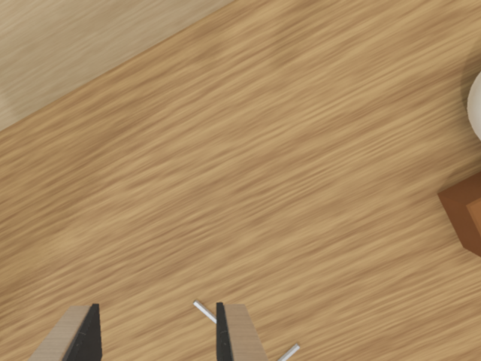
Query: Need the left-right offset of the hex key wrt the fingertips. I need it in inches.
Result: Right: 1.0 inches
Query: Please estimate how far the hex key lies ahead of the gripper tips along its pointing axis. I need it in inches.
Result: 6.1 inches
Query: Sideways, where's point [244, 207] compared to the fingertips in inches?
Result: Right: 1.8 inches
Query: how do i move the hand so it points straight at point [77, 168], left/right and up/down
I need it in inches.
Result: Left: 2.6 inches, up: 0.7 inches
Query: What left/right and up/down correction puts point [397, 347] dead ahead of the jaws in inches?
Result: Right: 6.1 inches, down: 4.3 inches
Query: Guess how far point [77, 168] is from the lens. I need it in inches.
Result: 10.8 inches
Query: Depth to point [397, 347], please. I need it in inches.
Result: 11.5 inches
